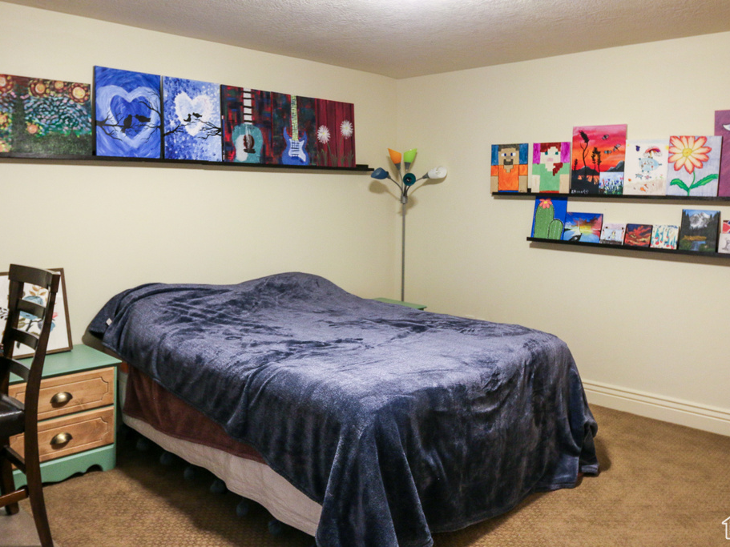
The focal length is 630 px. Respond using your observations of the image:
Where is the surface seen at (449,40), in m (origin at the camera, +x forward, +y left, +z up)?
(3.60, -0.48, 1.33)

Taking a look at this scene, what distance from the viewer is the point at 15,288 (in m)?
2.31

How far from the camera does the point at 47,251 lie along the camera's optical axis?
312cm

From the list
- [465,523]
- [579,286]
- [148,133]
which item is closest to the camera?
[465,523]

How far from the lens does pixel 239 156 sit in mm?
3825

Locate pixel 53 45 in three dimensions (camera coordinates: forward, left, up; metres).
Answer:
(3.05, 1.53, 1.12)

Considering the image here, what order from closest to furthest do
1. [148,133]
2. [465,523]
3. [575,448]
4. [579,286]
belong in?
[465,523], [575,448], [148,133], [579,286]

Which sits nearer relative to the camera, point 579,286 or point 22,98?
point 22,98

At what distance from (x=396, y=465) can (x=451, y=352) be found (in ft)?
2.34

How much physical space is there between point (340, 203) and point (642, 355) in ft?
7.21

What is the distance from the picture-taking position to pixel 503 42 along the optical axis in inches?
143

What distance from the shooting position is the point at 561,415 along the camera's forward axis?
2.81m

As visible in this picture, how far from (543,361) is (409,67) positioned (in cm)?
250

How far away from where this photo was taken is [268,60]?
13.0 feet

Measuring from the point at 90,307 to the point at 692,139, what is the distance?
338 cm

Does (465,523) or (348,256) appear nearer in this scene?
(465,523)

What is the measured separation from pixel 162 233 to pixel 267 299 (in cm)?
71

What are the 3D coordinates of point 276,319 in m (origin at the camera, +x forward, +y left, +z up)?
(3.26, 0.46, -0.24)

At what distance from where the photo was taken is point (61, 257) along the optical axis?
3164 millimetres

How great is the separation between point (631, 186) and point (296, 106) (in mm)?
2119

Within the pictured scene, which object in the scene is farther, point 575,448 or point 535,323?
point 535,323

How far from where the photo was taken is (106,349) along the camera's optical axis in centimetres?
332

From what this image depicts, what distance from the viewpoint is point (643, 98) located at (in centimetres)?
368
